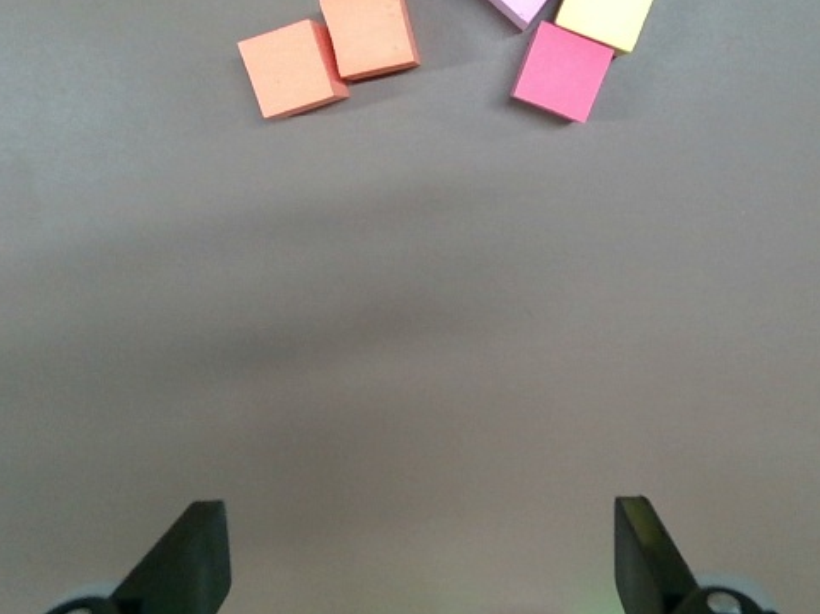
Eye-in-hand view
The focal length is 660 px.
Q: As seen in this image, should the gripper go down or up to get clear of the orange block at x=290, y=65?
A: down
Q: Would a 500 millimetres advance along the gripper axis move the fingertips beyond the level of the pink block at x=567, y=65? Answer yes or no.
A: Yes.
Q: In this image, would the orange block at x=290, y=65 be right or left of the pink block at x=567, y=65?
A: left
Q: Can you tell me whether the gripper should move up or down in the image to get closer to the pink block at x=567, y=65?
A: up
